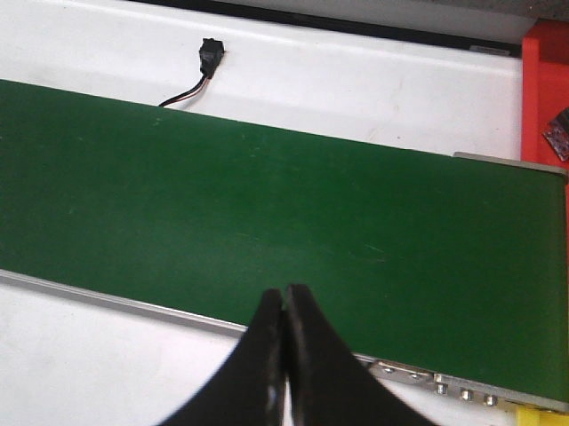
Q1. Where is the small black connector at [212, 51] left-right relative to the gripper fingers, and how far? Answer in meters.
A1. left by 0.075

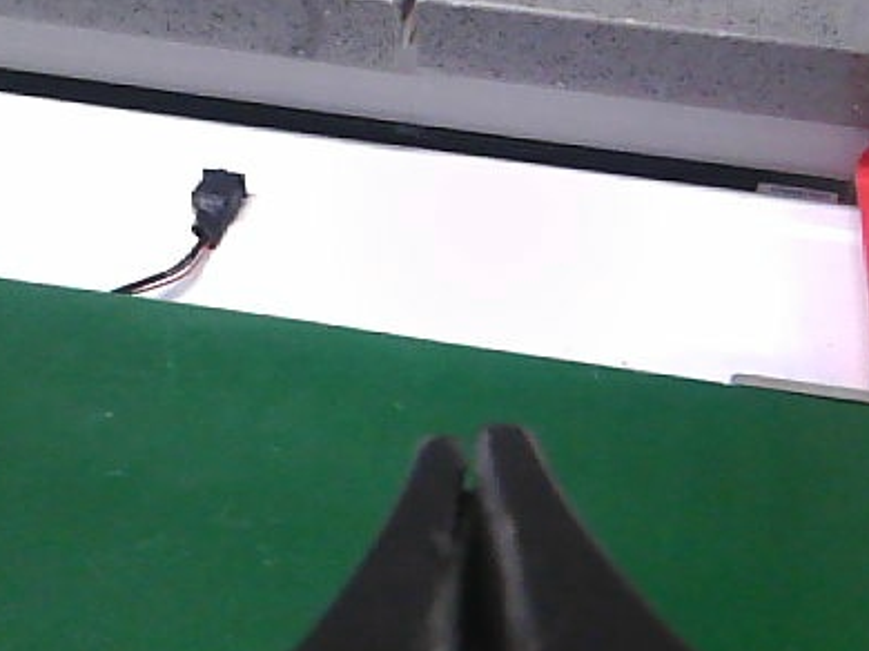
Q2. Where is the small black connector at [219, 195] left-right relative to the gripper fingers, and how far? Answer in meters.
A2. left by 0.120

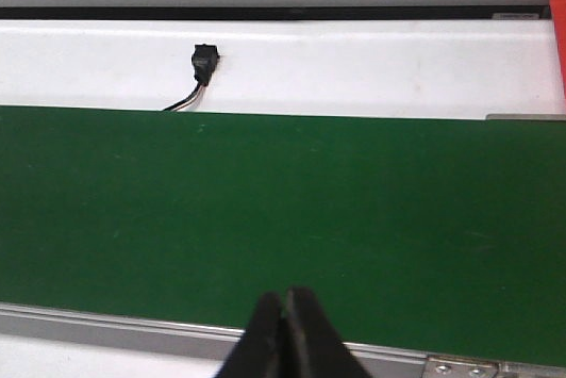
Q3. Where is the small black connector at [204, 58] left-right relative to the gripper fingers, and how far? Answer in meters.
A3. left by 0.075

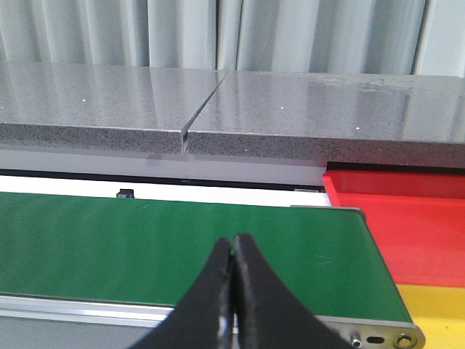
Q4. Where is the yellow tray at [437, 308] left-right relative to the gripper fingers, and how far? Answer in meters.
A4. right by 0.188

